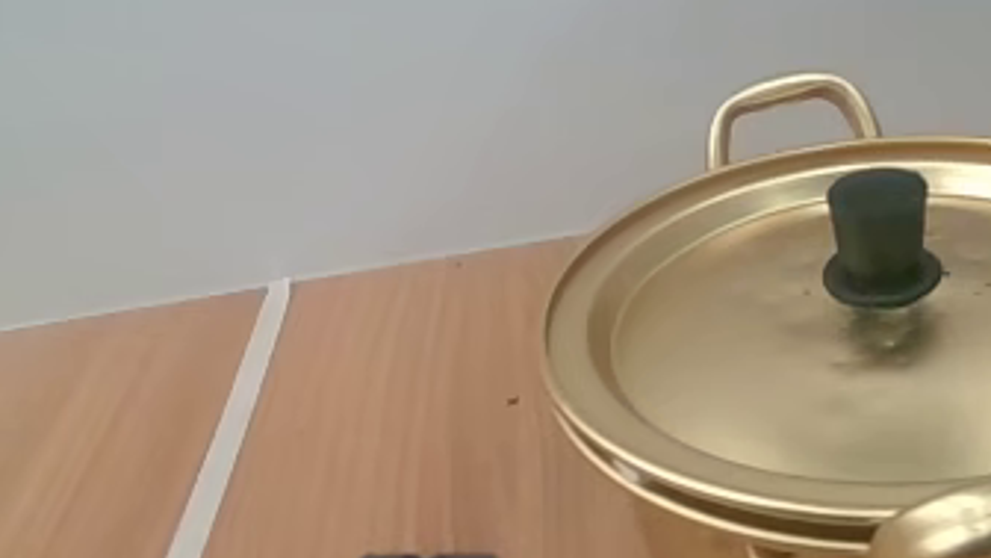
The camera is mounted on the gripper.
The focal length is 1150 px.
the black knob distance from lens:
26.1 centimeters
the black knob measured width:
2.1 centimeters
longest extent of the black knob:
3.2 centimeters
